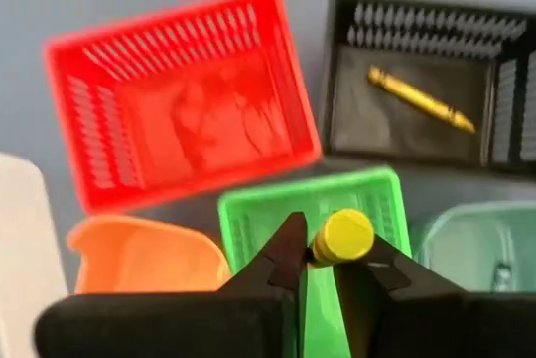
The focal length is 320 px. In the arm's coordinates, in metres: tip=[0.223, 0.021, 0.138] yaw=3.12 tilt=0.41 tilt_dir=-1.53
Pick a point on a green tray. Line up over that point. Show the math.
Green tray: at (334, 197)
Where the gripper would land: (305, 209)
Gap right in the image ≈ 0.023 m
Gap up in the image ≈ 0.010 m
Image right, in the arm's axes = (cos(yaw), sin(yaw)) = (cos(3.12), sin(3.12)) = (-1.000, 0.022)
Image up, in the arm's axes = (-sin(yaw), cos(yaw)) = (-0.022, -1.000)
Move = gap right · image right + gap up · image up = 0.023 · (-1.000, 0.022) + 0.010 · (-0.022, -1.000) = (-0.023, -0.009) m
Goal = tip + move = (0.223, 0.021) + (-0.023, -0.009) = (0.200, 0.012) m
Length of the move = √((-0.023)² + (-0.009)²) = 0.025 m
Lined up to begin with (within 0.02 m)? 0.025 ≥ 0.02, so no
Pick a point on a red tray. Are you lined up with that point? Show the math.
Red tray: at (180, 92)
Where the gripper would land: (305, 209)
Gap right in the image ≈ -0.098 m
Gap up in the image ≈ 0.091 m
Image right, in the arm's axes = (cos(yaw), sin(yaw)) = (cos(3.12), sin(3.12)) = (-1.000, 0.022)
Image up, in the arm's axes = (-sin(yaw), cos(yaw)) = (-0.022, -1.000)
Move = gap right · image right + gap up · image up = -0.098 · (-1.000, 0.022) + 0.091 · (-0.022, -1.000) = (0.096, -0.093) m
Goal = tip + move = (0.223, 0.021) + (0.096, -0.093) = (0.319, -0.072) m
Length of the move = √(0.096² + (-0.093)²) = 0.134 m
Lined up (within 0.02 m)? 0.134 ≥ 0.02, so no
